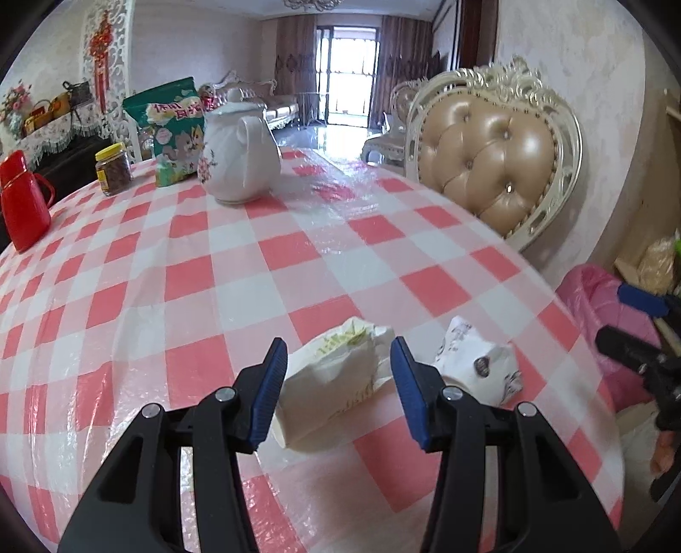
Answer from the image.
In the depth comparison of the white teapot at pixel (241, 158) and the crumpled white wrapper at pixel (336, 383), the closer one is the crumpled white wrapper.
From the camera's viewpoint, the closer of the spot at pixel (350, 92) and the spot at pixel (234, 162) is the spot at pixel (234, 162).
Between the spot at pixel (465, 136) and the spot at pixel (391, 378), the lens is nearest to the spot at pixel (391, 378).
